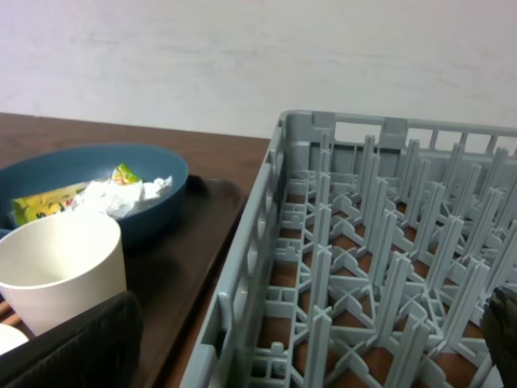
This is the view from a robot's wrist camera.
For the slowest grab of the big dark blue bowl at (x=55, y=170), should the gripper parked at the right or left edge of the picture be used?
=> right
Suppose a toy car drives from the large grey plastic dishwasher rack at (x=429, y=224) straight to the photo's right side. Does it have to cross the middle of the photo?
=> no
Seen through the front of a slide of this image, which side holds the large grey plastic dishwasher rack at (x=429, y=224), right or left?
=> right
